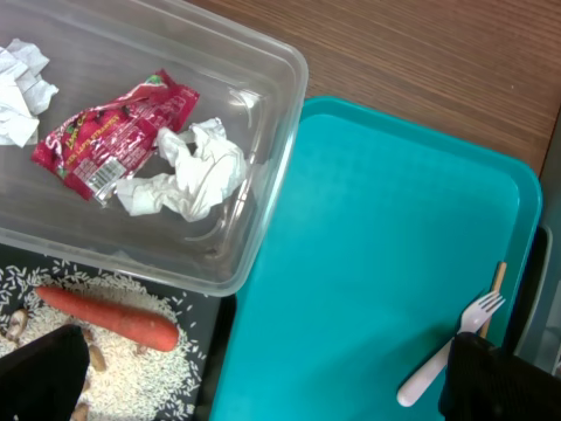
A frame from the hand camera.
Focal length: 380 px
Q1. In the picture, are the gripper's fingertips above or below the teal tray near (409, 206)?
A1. Below

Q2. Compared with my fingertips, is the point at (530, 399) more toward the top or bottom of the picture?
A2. Bottom

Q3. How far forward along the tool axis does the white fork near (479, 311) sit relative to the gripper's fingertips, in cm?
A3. 25.7 centimetres

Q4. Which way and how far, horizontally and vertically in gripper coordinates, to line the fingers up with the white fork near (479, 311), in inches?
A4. Right 9.2 inches and down 8.3 inches

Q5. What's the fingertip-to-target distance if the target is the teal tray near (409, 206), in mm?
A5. 343 millimetres

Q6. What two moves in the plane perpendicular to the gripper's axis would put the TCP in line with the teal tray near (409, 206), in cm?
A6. Right 14.9 centimetres and down 9.9 centimetres

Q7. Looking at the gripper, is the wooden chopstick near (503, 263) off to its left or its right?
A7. Right

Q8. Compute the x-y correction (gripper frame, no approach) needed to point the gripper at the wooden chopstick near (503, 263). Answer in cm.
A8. Right 26.2 centimetres and down 16.5 centimetres

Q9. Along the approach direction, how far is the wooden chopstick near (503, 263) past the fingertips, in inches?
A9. 11.1 inches

